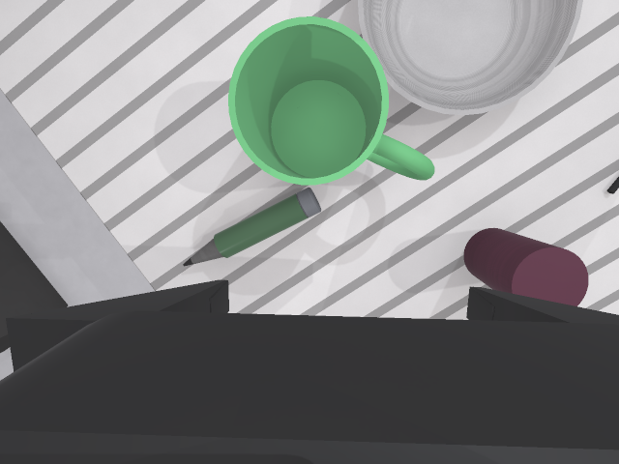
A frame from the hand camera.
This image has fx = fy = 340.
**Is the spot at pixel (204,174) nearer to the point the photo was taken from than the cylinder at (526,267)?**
No

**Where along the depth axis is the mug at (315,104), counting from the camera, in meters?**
About 0.226 metres

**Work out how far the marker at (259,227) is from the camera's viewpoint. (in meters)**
About 0.227 metres

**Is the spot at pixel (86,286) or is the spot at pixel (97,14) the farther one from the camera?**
The spot at pixel (86,286)

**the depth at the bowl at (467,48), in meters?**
About 0.212 metres

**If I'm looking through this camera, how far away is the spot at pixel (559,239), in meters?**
About 0.230 metres

